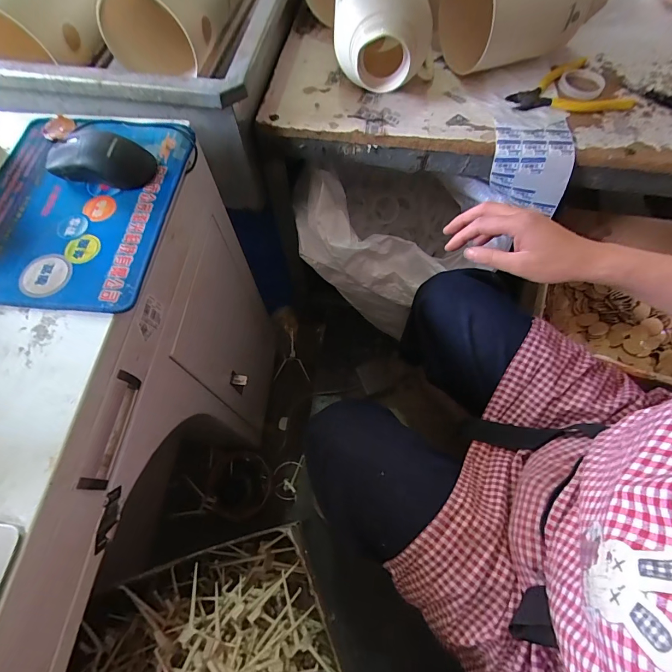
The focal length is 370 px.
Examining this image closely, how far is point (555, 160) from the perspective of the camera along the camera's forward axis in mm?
513

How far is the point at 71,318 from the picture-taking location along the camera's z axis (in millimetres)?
344

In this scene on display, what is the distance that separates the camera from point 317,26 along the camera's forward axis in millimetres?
663

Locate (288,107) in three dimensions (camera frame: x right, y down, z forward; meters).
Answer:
(-0.073, -0.349, 0.566)

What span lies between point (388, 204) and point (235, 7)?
44.2 centimetres

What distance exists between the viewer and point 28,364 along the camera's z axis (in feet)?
1.081

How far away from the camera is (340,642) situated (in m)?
0.717

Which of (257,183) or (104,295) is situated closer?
(104,295)

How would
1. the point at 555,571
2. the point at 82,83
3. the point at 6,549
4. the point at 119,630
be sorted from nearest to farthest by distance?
the point at 6,549 < the point at 555,571 < the point at 82,83 < the point at 119,630

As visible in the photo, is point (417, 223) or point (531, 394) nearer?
point (531, 394)

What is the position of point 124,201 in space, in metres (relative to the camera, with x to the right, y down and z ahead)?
(-0.230, -0.146, 0.404)

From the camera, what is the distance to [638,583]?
193mm

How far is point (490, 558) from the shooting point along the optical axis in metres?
0.405

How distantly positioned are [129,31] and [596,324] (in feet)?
3.036

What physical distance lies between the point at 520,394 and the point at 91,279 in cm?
52.7

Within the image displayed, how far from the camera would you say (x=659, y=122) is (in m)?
0.538

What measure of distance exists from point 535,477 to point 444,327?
8.39 inches

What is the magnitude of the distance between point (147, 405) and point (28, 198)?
0.864 feet

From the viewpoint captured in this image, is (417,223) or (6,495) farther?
(417,223)

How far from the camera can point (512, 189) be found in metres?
0.565

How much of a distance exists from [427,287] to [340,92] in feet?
1.107

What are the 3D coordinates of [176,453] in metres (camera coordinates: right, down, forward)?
(-0.356, 0.261, 0.825)

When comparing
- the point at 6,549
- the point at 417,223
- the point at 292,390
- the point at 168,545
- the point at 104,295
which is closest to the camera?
the point at 6,549
